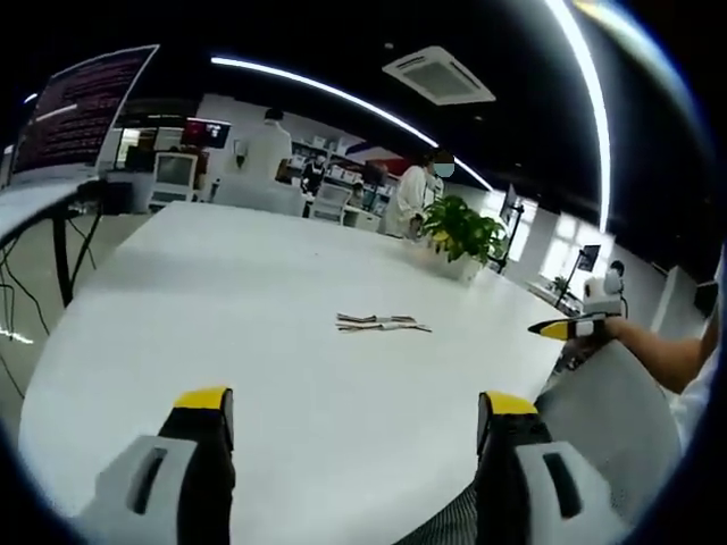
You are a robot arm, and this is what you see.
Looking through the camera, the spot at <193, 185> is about 177.8 centimeters away.
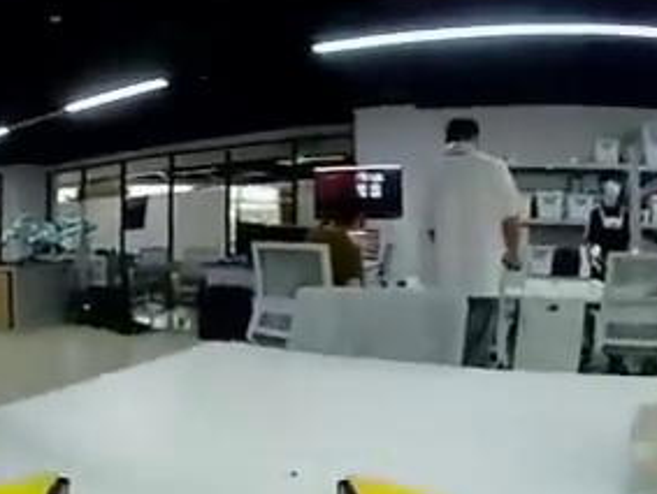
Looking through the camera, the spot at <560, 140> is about 518.8 centimeters away.
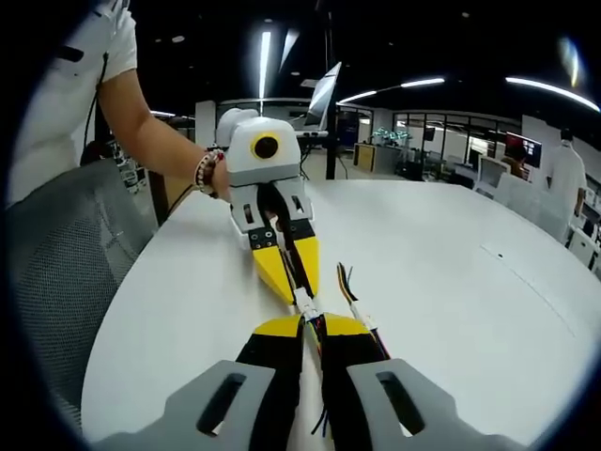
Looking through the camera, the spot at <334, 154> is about 74.7 centimeters away.
